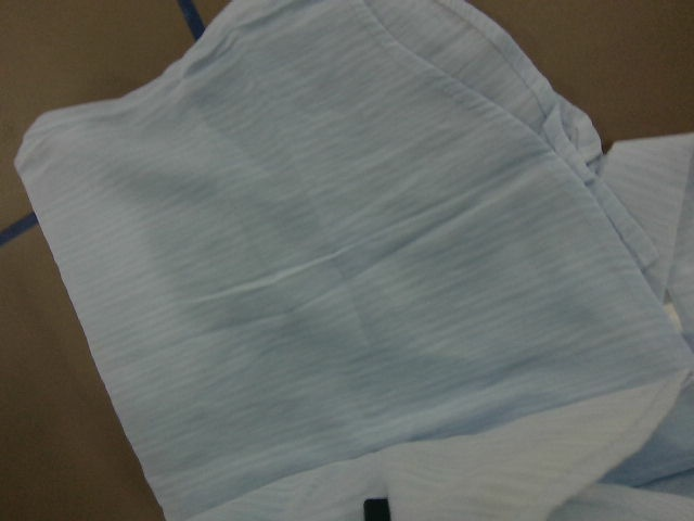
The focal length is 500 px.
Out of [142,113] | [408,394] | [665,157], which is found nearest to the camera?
[665,157]

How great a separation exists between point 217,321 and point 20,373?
175 millimetres

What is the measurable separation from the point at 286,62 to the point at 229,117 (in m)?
0.05

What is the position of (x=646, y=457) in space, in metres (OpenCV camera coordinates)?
(0.159, 0.105, 0.265)

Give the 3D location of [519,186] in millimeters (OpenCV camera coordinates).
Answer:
(94, -40, 274)

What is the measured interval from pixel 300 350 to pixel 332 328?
0.03 m

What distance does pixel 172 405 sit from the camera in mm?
342

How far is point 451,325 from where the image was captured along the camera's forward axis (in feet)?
0.94

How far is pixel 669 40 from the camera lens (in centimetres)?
25.2

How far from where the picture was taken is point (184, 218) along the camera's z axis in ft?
1.09

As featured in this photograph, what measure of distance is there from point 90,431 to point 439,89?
0.34 metres

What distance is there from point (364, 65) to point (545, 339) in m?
0.19

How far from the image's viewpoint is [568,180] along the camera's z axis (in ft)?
0.88

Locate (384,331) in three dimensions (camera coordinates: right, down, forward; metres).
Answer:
(0.021, 0.043, 0.296)

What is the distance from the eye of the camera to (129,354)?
35.0 cm

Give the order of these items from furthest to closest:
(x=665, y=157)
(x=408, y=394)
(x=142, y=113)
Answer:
(x=142, y=113), (x=408, y=394), (x=665, y=157)

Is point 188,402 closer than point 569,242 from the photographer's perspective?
No

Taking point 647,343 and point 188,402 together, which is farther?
point 188,402

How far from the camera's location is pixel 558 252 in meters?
0.27

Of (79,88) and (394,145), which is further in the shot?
(79,88)

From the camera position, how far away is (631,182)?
0.852ft

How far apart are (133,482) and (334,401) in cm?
16.8

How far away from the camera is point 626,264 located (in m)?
0.26
